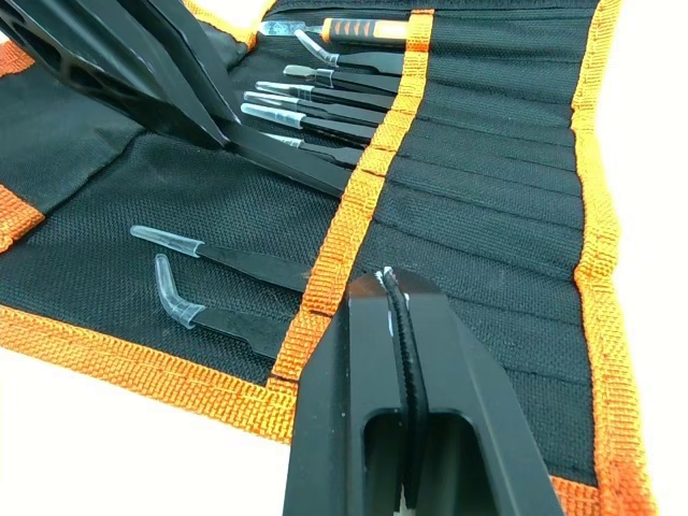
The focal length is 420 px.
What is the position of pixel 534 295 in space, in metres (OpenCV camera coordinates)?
(0.048, 0.010, 0.106)

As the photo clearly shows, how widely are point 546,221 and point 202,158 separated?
4.26 inches

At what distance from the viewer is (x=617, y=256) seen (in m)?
0.11

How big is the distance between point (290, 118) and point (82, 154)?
2.81 inches

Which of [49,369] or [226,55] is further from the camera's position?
[226,55]

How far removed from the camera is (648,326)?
0.315 ft

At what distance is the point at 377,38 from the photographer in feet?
0.60

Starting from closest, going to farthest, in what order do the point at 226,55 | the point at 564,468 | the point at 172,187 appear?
1. the point at 564,468
2. the point at 172,187
3. the point at 226,55

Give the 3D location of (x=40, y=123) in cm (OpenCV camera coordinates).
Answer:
(-10.7, -4.6, 14.7)

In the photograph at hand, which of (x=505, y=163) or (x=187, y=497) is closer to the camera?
(x=187, y=497)

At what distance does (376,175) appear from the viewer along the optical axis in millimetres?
130

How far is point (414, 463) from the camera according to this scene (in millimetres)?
61

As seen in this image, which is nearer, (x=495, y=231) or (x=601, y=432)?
(x=601, y=432)

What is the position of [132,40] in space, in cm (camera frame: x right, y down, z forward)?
(-5.5, -5.5, 10.9)

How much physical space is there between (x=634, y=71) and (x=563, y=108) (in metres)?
0.04

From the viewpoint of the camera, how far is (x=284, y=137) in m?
0.15

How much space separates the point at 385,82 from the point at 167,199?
0.10m

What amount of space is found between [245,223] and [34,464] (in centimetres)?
7.4

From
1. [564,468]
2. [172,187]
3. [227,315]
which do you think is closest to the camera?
[564,468]

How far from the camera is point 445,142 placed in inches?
5.73

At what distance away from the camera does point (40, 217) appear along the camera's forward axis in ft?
0.40

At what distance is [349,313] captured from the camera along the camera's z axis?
0.07 metres

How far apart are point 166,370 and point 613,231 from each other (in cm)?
11.8
